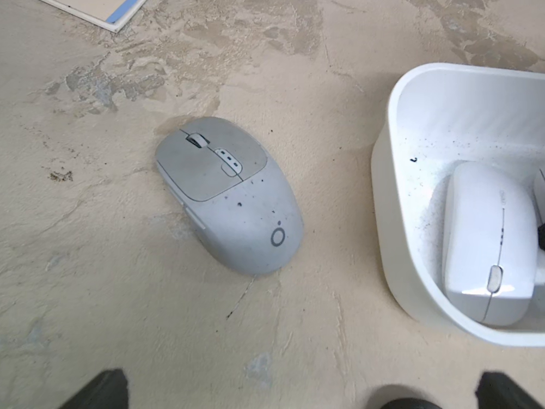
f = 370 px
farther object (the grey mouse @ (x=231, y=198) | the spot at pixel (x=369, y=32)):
The spot at pixel (x=369, y=32)
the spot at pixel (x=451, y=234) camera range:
9.1 in
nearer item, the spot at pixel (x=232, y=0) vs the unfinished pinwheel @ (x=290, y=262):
Not in the image
